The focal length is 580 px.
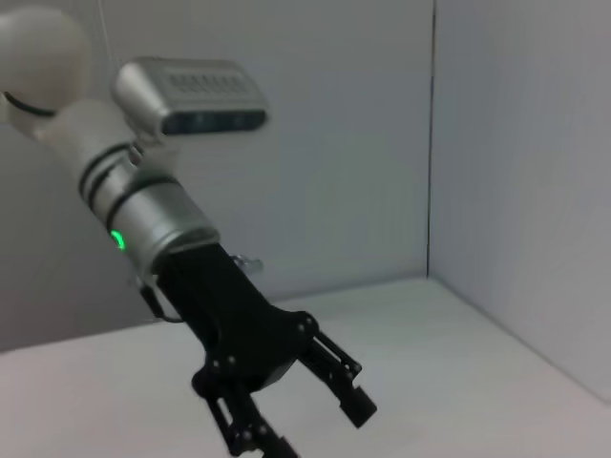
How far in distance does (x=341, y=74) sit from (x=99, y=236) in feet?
1.178

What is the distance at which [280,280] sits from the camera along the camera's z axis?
2.588 ft

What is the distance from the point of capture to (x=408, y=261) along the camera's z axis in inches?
33.17

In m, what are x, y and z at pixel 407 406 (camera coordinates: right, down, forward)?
(0.087, 0.161, 0.528)

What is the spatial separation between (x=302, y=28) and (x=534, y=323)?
42.7cm

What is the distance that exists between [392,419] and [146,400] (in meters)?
0.239

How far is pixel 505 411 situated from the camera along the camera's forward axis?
0.513m

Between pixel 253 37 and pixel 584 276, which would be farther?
pixel 253 37

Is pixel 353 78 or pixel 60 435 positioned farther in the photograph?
pixel 353 78

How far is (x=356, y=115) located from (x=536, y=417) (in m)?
0.418

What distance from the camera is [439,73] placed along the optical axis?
74.4cm

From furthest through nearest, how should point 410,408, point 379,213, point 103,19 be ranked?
point 379,213, point 103,19, point 410,408

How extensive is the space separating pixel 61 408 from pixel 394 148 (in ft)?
1.649

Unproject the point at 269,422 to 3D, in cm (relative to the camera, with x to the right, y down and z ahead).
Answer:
(-3.8, 17.2, 52.0)

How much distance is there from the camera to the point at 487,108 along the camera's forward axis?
0.651 metres

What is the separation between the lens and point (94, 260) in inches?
28.32

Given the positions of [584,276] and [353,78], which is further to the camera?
[353,78]

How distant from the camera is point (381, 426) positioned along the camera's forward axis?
503 mm

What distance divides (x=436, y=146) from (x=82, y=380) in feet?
1.692

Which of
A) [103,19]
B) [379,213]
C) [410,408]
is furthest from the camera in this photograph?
[379,213]

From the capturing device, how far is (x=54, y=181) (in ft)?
2.221

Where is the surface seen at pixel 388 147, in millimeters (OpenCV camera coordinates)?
(103, -112, 777)

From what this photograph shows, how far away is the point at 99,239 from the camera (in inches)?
28.11
